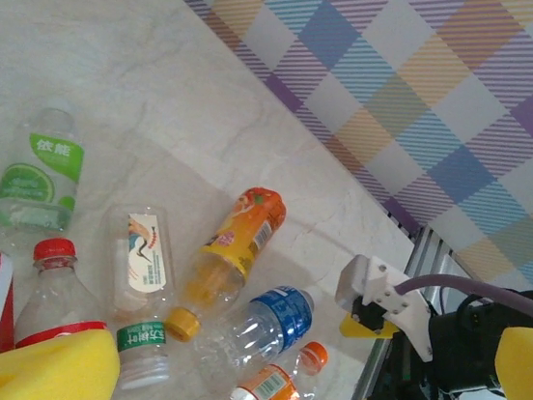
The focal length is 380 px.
**Would the red-labelled bottle at 61,308 survive a crop that discards everything to the right of the gripper?**
yes

**If I tell a helper to swap the red-labelled bottle at 61,308 with the cap at 181,323, in which direction would they carry the red-labelled bottle at 61,308 across the image, right or left?**
right

**In a right-to-left scan of the image, is the cap at 181,323 met after or before the midpoint?**
after

